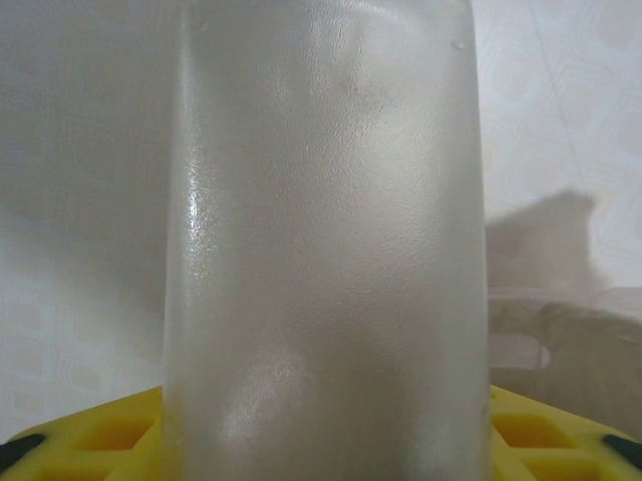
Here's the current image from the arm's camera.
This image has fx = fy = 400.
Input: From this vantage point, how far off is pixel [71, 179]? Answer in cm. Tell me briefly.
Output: Estimated at 25.7 centimeters.
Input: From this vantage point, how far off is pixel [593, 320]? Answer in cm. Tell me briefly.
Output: Estimated at 19.1 centimeters.
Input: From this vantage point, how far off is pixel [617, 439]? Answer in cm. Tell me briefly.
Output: Estimated at 6.2 centimeters.
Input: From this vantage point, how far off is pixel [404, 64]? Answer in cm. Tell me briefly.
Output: Estimated at 7.1 centimeters.
